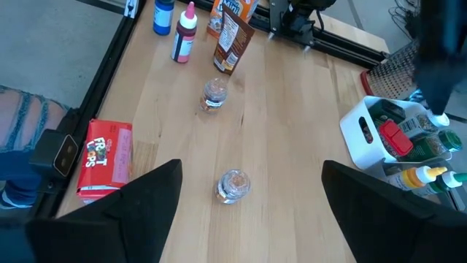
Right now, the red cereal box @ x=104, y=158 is 16.5cm from the gripper tips.
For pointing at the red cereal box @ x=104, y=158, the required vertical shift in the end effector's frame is down.
